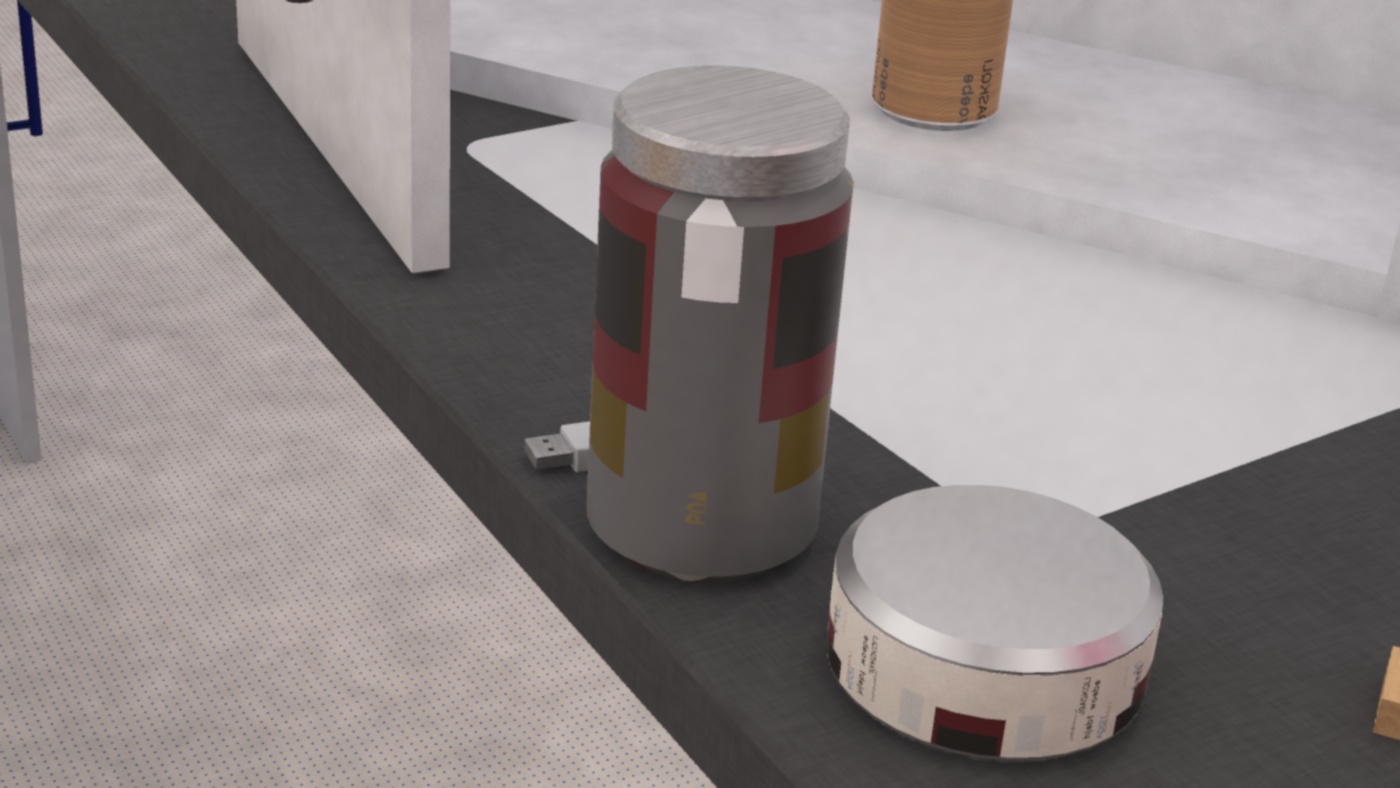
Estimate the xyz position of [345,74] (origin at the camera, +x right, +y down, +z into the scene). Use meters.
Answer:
(-0.133, -0.120, 0.783)

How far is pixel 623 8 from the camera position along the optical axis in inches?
38.17

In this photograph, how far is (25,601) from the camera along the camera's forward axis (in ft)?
5.584

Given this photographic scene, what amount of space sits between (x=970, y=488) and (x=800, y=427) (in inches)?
1.97

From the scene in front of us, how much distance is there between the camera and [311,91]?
2.734ft

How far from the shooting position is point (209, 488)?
187.1 cm

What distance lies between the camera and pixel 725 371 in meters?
0.548

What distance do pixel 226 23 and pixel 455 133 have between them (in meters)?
0.168

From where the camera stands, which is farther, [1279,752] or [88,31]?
[88,31]

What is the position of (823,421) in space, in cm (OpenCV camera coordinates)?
(3.4, 0.8, 57.8)

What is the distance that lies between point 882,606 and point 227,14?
58.1cm

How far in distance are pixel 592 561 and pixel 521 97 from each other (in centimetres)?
35.4

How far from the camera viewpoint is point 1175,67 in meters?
0.944

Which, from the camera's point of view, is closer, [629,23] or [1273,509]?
[1273,509]

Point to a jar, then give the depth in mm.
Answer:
(716,319), 540 mm

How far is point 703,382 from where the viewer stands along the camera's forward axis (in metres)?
0.550

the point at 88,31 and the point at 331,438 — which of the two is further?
the point at 331,438

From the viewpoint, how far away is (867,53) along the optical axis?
93.5 cm
